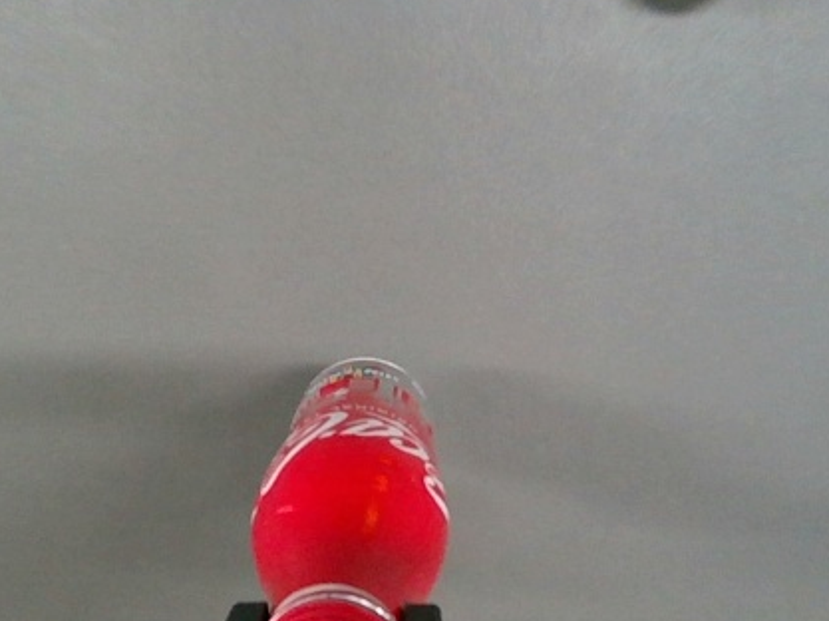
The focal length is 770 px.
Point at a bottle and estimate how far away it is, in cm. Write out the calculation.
Pixel: (352, 502)
Opposite edges: (258, 570), (437, 572)
Apparent size = sqrt((437 - 258)**2 + (572 - 570)**2) = 179 px
True size ~ 3.9 cm
Distance from the camera = focal length * true size / apparent size = 770 * 3.9 / 179 = 16.8 cm
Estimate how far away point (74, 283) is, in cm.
37.1
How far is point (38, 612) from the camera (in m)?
0.42
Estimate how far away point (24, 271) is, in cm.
37.0
